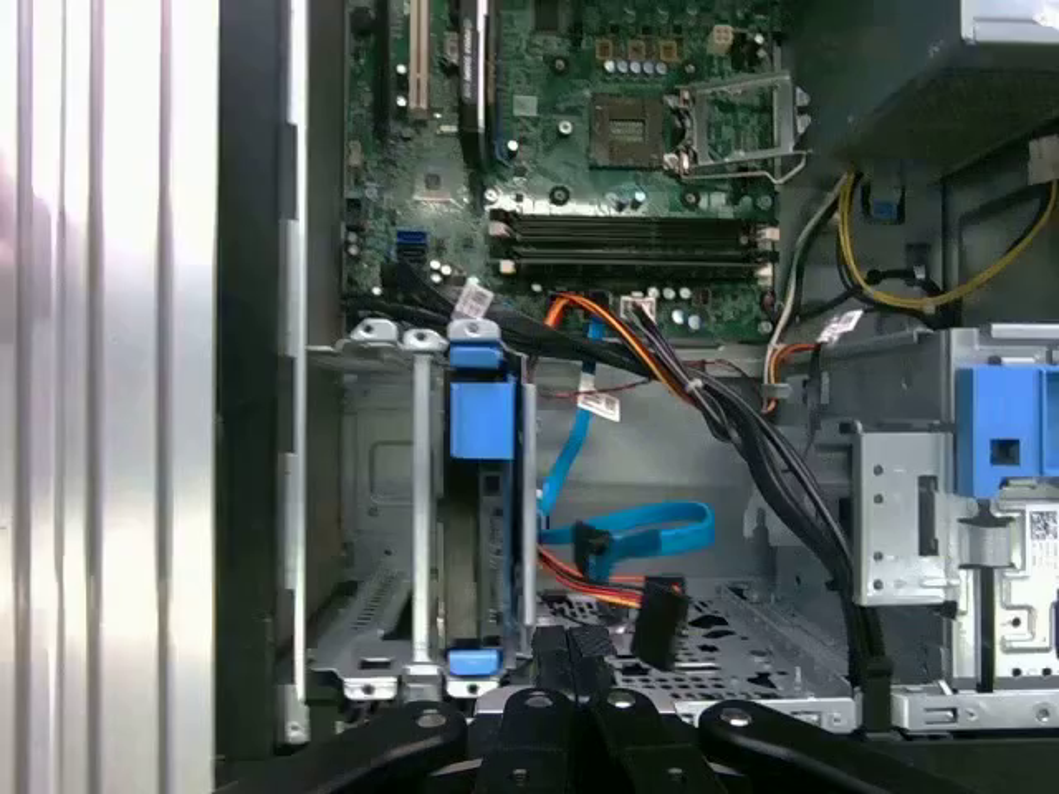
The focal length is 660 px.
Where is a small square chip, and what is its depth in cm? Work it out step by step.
Location: (626, 136)
Edge pixels: (592, 130), (663, 133)
Size in the image = √((663 - 592)² + (133 - 130)²) = 71 px
True size ≈ 4.2 cm
Distance = focal length · true size / size in the image = 660 · 4.2 / 71 = 39.0 cm
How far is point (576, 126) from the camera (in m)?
0.379
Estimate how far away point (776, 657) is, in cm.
30.2
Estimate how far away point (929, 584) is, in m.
0.242
